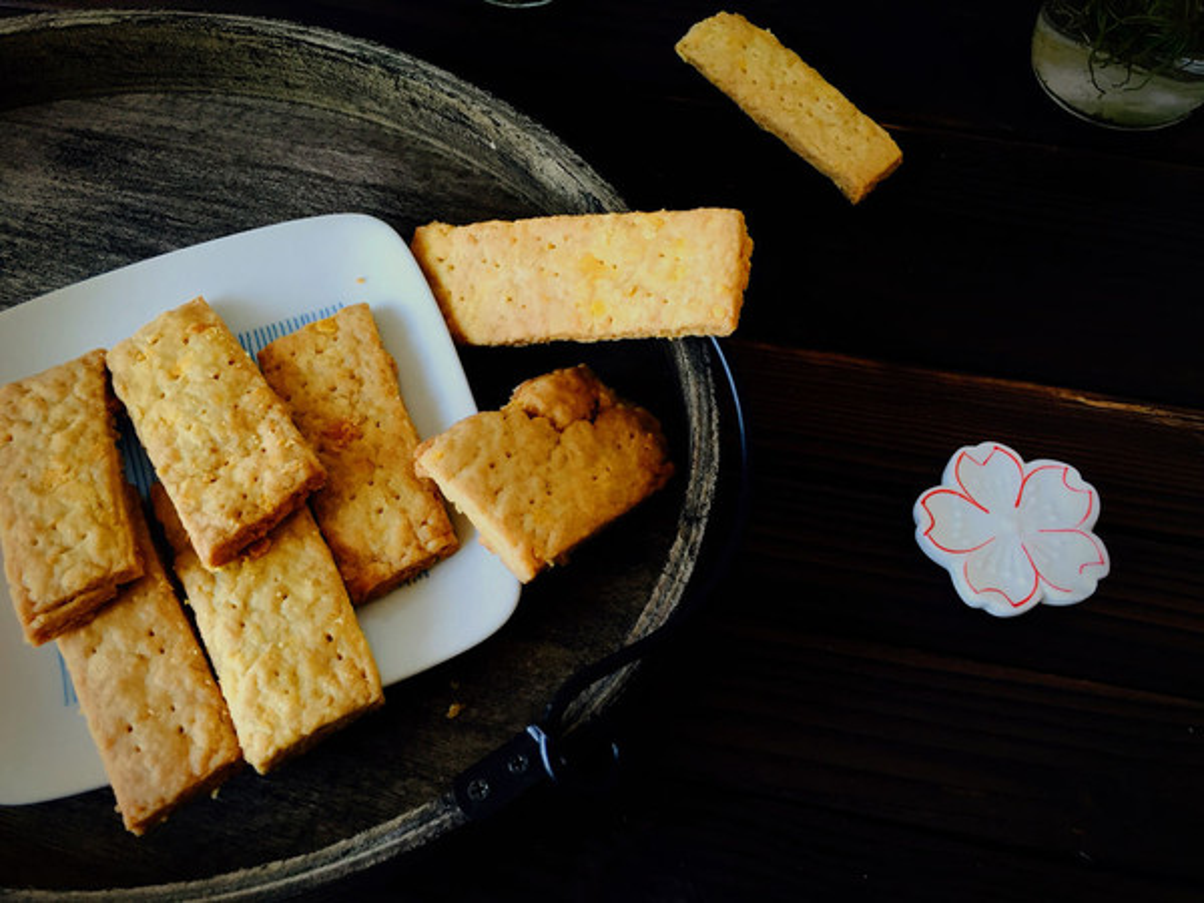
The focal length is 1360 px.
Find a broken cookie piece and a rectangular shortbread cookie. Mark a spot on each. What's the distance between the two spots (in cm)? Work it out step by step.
Broken cookie piece: pixel (548, 466), depth: about 32.7 cm
Rectangular shortbread cookie: pixel (151, 697), depth: about 30.6 cm
Offset across the image: about 10.3 cm
Depth offset = 32.7 - 30.6 = 2.1 cm
Total distance = sqrt(offset across the image^2 + depth offset^2) = sqrt(10.3^2 + 2.1^2) = 10.5 cm
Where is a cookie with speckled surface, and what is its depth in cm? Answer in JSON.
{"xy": [588, 277], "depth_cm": 34.1}
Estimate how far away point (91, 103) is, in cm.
38.6
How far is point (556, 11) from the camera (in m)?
0.42
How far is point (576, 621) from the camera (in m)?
0.33
